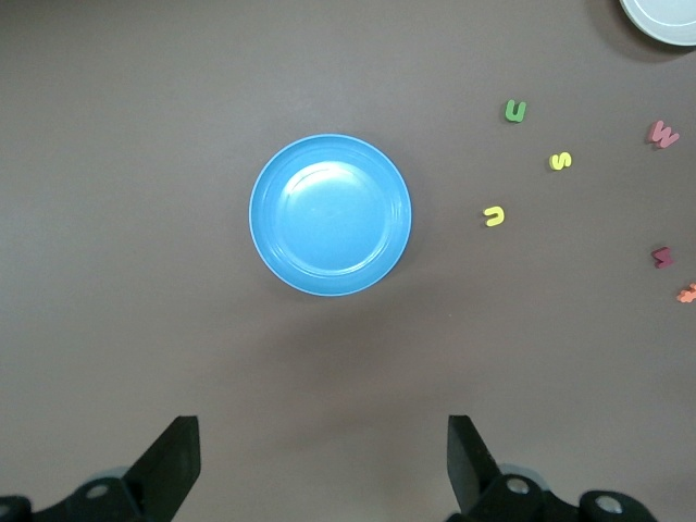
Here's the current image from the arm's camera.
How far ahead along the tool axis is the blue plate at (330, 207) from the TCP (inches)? Roughly 14.8 inches ahead of the tips.
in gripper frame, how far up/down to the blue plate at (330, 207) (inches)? Move the gripper 4.1 inches up.
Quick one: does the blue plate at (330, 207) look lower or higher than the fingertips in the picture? In the picture, the blue plate at (330, 207) appears higher than the fingertips.
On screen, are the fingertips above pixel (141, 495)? Yes.
